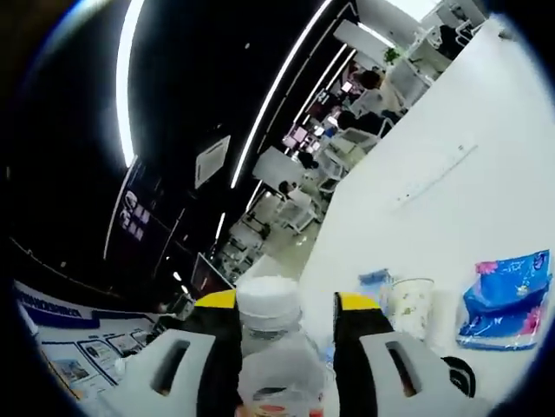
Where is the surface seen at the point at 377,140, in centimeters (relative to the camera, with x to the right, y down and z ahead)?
(102.2, -79.7, 174.2)

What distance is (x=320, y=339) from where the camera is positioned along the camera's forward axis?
354 millimetres

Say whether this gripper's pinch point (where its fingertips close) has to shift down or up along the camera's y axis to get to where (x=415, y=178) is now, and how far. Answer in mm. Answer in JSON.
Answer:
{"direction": "up", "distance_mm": 147}

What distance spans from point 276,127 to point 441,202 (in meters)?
5.963

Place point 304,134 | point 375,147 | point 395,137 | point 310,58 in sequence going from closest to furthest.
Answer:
point 395,137 → point 375,147 → point 304,134 → point 310,58

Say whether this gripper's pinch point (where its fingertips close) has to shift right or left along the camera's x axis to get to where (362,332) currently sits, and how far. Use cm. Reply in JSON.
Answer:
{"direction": "right", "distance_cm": 2.3}

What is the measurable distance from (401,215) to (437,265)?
197 mm

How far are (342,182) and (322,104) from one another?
252.2 cm

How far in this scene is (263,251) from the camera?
18.364 feet

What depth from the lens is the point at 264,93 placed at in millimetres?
3597

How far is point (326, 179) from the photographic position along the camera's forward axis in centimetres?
298.0

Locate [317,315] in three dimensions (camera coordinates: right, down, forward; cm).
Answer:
(8.8, 28.4, 43.9)

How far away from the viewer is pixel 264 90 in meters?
3.556

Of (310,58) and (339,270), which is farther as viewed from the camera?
(310,58)

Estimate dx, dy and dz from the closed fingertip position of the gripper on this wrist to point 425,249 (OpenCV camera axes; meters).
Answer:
(0.246, 0.014, 0.132)

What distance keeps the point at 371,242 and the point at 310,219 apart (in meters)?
2.540

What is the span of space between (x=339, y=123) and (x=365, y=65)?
4557 mm

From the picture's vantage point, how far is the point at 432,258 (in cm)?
23.3

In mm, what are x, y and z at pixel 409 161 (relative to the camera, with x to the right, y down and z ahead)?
(397, -163, 473)

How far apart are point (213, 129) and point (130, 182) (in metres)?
2.868

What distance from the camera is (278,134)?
558.1cm

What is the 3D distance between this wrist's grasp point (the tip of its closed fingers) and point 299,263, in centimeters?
328.8

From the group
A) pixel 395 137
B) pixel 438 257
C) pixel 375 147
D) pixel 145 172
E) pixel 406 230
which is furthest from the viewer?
pixel 375 147

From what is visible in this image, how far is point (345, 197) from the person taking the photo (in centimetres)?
87.9

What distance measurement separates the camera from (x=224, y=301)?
0.090 metres

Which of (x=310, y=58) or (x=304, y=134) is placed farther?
(x=310, y=58)

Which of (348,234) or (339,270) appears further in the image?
(348,234)
